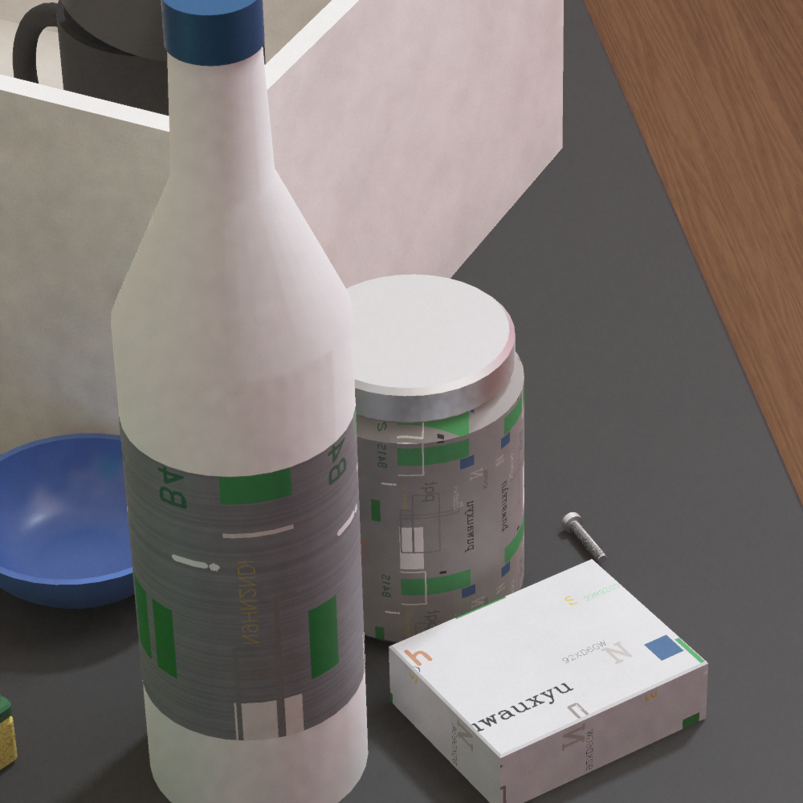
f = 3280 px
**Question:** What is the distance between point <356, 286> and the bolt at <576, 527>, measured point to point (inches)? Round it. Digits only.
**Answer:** 5

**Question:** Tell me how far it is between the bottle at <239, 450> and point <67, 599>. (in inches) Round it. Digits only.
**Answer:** 7

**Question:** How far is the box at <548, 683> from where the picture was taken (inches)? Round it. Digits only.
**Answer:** 44

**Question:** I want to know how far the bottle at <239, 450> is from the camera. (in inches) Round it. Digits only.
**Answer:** 40

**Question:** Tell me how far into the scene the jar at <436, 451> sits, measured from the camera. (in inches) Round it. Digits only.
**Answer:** 44

